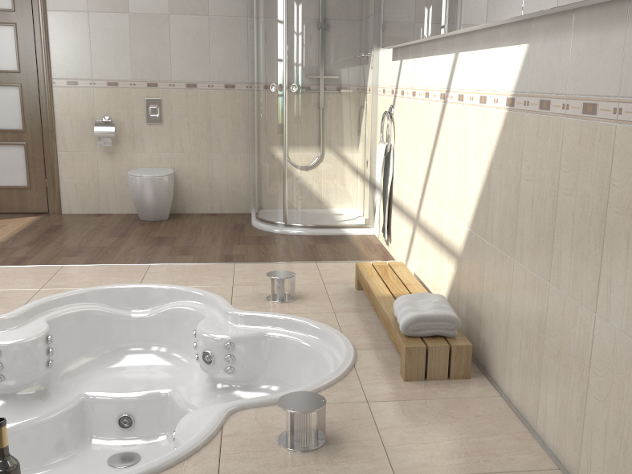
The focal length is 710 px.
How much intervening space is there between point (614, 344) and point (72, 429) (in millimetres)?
2571

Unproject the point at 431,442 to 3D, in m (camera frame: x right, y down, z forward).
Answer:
(0.36, 0.64, 2.20)

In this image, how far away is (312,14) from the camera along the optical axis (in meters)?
4.92

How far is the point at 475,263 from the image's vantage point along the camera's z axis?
2.89 meters

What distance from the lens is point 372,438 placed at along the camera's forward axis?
2228 millimetres

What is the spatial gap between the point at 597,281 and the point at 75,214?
4881 mm

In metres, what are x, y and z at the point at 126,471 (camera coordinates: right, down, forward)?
(-0.53, 0.66, 2.00)

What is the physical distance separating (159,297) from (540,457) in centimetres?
232

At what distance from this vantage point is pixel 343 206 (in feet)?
17.1

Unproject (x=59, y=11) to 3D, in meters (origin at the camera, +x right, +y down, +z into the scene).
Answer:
(-1.96, -1.72, 5.59)

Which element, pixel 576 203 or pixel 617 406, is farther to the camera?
pixel 576 203

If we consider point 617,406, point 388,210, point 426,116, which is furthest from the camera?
point 388,210

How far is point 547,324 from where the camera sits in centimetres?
217

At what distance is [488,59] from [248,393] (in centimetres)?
185

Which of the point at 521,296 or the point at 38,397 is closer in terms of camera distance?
the point at 521,296

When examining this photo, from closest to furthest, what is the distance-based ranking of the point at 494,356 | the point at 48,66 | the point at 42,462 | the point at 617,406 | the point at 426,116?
the point at 617,406
the point at 494,356
the point at 42,462
the point at 426,116
the point at 48,66

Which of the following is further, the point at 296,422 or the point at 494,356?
the point at 494,356

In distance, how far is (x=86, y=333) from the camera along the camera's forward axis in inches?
146

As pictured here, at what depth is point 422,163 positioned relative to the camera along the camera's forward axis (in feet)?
12.4

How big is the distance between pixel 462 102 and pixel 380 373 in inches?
47.8

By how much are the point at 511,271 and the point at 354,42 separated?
2929 millimetres

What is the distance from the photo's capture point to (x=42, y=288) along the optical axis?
12.5 feet

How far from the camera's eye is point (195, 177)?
5.95 meters
